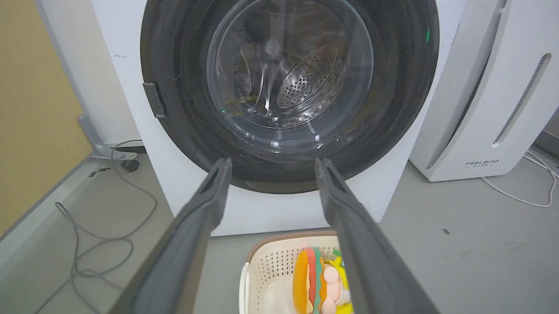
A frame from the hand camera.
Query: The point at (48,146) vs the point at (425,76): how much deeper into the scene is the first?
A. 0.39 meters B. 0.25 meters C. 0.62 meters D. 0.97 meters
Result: A
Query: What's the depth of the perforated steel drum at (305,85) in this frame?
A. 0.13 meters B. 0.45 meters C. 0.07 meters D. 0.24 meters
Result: B
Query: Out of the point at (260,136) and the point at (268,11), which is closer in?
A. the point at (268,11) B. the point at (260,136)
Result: A
